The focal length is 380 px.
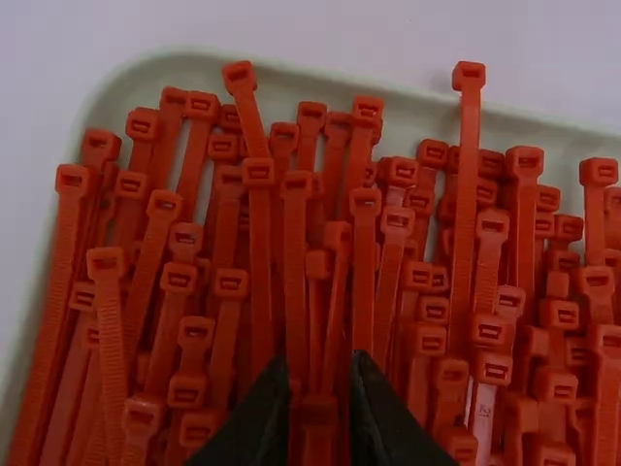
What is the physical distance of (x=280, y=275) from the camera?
0.355ft

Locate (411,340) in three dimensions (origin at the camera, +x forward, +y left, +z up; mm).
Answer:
(101, -25, -28)

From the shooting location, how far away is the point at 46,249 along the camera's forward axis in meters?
0.11

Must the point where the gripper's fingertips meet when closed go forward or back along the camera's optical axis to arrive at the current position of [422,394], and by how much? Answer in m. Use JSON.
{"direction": "back", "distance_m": 0.025}

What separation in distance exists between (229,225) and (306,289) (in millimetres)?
29

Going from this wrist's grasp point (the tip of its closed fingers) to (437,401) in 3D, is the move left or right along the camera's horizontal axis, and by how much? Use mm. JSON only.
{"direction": "right", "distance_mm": 31}

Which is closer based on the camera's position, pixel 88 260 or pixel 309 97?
pixel 88 260

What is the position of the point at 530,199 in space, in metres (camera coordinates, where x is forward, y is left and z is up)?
(0.116, -0.065, 0.011)

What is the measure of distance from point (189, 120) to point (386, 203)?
0.07 meters

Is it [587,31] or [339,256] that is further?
[587,31]

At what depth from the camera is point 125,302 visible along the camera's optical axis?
0.341ft

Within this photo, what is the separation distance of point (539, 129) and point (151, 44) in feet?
0.44

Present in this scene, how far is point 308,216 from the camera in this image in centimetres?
11.2

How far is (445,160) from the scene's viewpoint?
124 mm

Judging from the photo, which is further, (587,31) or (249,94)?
(587,31)

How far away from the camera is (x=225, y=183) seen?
0.376ft

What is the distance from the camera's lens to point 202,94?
116mm

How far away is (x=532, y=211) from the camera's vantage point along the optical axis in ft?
0.38

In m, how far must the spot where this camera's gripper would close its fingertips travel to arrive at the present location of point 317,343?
0.01

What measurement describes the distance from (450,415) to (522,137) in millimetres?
93

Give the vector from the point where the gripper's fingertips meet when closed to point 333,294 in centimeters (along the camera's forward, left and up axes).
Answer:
(1.1, -0.4, 1.8)

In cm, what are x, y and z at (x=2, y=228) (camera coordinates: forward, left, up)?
(11.5, 9.7, 0.2)

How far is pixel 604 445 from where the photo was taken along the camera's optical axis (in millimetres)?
102

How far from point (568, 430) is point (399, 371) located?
0.212ft

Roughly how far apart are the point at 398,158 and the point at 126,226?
8.4 cm
